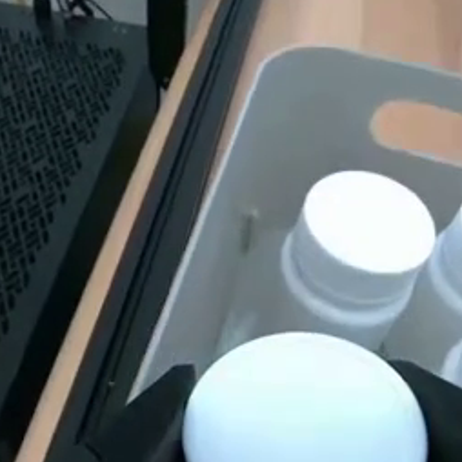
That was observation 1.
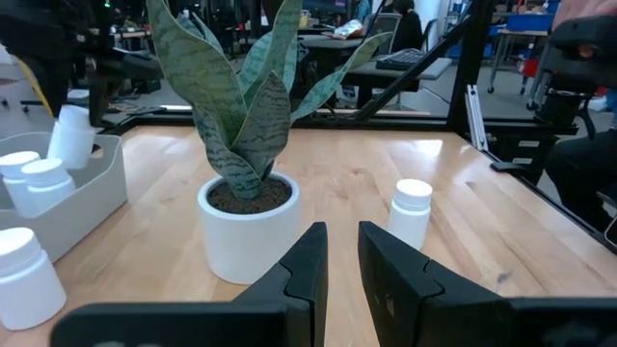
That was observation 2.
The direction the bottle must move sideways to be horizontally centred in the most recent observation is right.
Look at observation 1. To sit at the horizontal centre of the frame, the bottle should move left.
